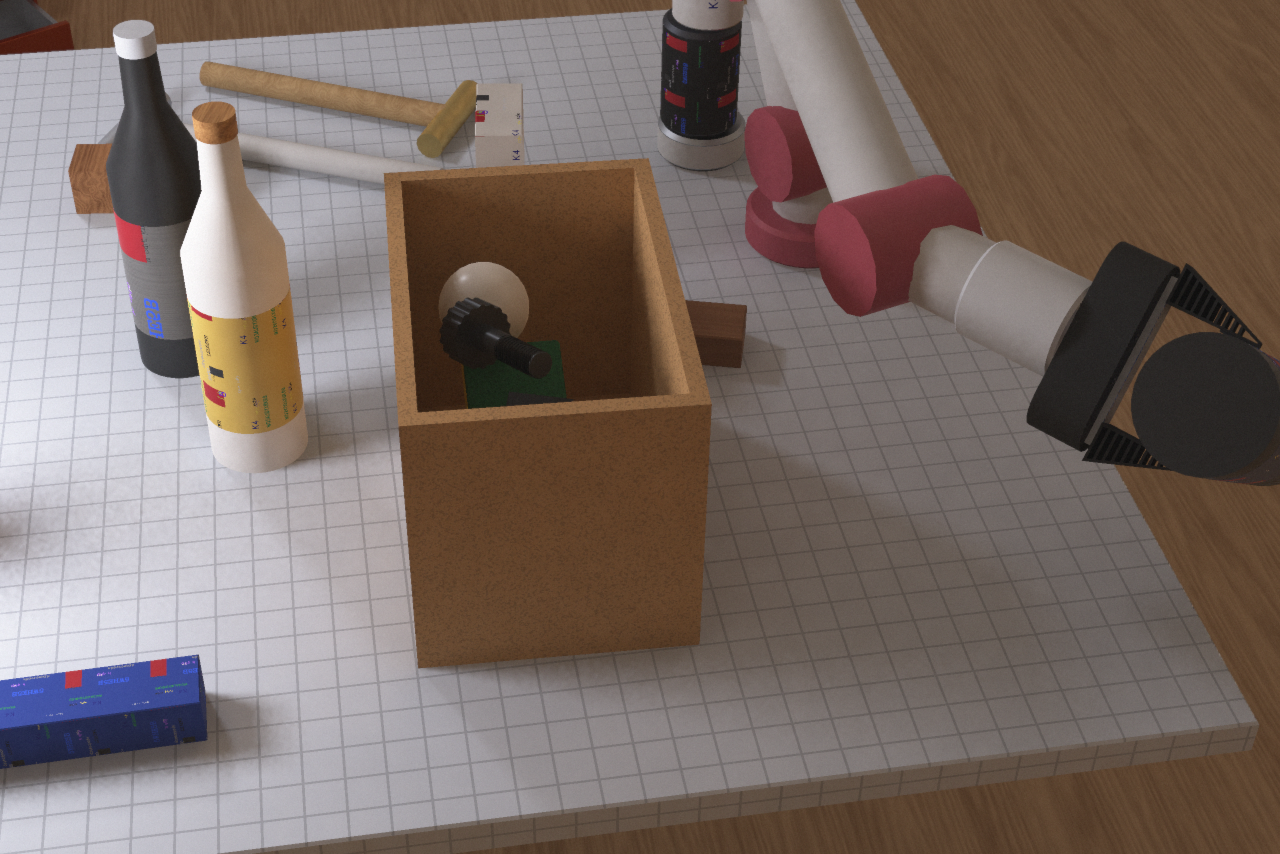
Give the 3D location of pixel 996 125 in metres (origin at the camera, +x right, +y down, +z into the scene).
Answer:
(0.585, -0.495, 3.191)

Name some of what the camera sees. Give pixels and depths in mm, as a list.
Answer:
- bottle [153, 204]: 1505 mm
- bolt [488, 339]: 1359 mm

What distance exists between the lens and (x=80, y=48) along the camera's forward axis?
334.0cm

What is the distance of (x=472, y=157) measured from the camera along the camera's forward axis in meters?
1.888

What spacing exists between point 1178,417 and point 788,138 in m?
0.590

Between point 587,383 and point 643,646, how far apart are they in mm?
288

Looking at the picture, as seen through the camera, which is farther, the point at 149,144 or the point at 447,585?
the point at 149,144

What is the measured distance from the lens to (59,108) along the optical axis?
1.947 m

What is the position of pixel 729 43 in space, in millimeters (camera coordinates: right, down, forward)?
(83, -355, 1799)

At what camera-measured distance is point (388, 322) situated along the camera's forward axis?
167.8cm

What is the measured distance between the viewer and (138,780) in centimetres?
128.2

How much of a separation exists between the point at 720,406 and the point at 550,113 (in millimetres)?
492

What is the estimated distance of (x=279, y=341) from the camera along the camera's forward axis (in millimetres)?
1460

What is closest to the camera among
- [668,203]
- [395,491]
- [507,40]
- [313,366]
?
[395,491]

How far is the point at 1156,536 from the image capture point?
7.956ft

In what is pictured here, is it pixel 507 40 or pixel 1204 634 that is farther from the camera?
pixel 507 40

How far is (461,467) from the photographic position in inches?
49.32

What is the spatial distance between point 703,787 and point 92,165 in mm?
875
